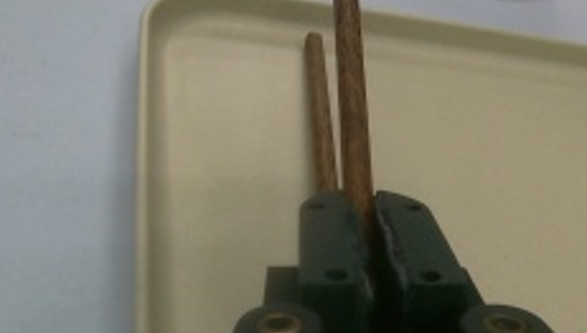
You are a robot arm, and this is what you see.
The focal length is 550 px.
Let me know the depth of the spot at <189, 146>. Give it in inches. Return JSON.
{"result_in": 7.0}
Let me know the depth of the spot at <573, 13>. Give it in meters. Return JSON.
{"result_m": 0.353}
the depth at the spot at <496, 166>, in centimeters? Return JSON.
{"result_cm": 21.3}
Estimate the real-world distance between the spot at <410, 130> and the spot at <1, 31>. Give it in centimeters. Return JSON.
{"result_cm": 15.2}
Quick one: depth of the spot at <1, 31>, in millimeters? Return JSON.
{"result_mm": 199}
